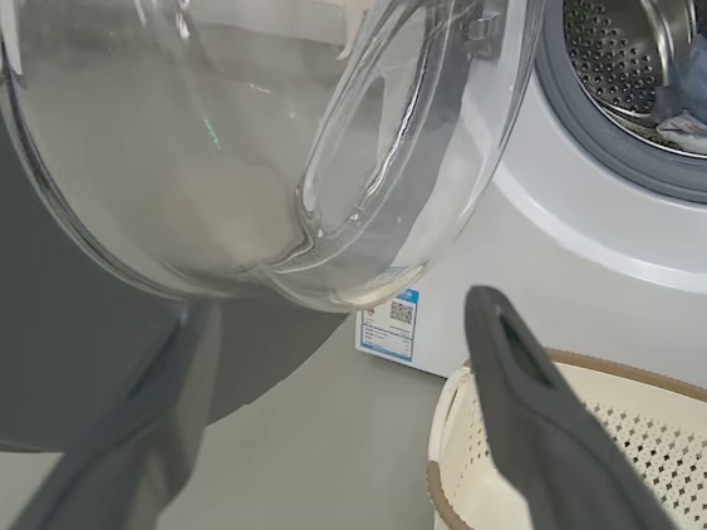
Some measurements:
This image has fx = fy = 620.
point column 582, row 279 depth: 558 millimeters
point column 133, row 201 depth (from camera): 231 millimeters
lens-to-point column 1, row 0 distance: 171 millimeters
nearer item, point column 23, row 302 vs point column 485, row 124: Point column 23, row 302
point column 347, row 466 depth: 621 millimeters
